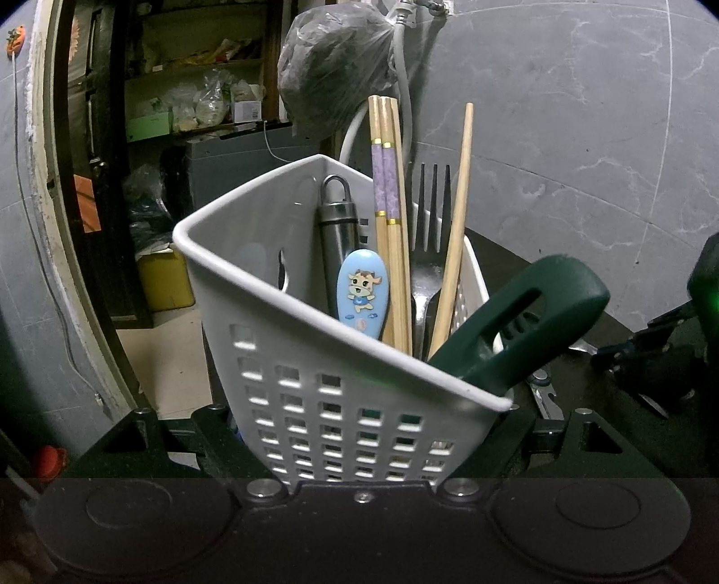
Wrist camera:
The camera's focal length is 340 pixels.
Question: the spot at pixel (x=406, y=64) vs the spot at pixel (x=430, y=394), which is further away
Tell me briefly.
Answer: The spot at pixel (x=406, y=64) is the more distant one.

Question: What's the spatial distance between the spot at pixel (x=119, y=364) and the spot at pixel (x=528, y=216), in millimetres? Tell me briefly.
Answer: My estimate is 1100mm.

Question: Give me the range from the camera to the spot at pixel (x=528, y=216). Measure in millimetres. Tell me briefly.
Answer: Its depth is about 492mm.

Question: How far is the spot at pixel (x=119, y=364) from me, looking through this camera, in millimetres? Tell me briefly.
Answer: Its depth is about 807mm.

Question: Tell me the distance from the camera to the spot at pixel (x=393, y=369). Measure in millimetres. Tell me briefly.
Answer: I'd estimate 72mm.

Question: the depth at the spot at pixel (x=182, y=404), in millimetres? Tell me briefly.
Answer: 1100mm or so.

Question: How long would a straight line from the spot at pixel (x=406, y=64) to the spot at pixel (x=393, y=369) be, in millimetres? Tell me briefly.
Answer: Around 807mm, point to point.

